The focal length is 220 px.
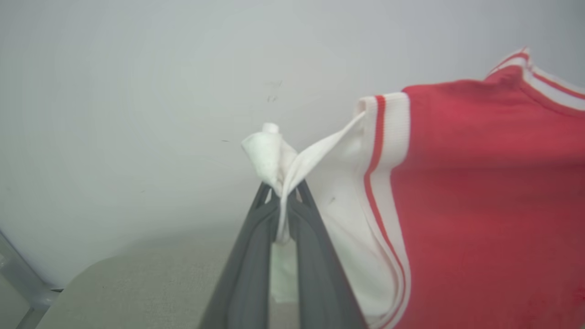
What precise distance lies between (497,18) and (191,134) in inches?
26.76

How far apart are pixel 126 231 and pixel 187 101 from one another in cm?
40.9

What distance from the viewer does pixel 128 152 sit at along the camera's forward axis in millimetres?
499

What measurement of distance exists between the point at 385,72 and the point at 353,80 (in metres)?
0.068

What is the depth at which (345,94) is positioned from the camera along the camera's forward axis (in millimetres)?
473

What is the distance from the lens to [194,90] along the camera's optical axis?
45.1cm

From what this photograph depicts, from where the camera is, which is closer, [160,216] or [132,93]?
[132,93]

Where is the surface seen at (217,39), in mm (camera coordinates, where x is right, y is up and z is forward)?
(-136, 222, 414)

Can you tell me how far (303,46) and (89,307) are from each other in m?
0.562

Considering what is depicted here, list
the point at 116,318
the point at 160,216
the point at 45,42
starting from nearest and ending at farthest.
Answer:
the point at 116,318
the point at 45,42
the point at 160,216

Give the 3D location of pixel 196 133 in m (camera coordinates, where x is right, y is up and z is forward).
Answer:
(-0.206, 0.053, 0.491)

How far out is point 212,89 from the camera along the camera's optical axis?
0.453m

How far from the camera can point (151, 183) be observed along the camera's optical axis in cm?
53.7

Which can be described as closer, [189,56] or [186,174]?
[189,56]

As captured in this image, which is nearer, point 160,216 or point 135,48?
point 135,48

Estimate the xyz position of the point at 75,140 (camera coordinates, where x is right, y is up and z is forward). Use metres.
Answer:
(-0.475, 0.040, 0.478)

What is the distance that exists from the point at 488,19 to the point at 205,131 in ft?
2.060

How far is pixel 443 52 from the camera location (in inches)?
17.64

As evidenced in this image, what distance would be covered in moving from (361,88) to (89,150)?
61.7 cm

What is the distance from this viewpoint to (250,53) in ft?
1.404

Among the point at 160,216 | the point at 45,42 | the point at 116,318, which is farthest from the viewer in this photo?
the point at 160,216

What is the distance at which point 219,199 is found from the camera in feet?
1.870

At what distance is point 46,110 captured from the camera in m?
0.445
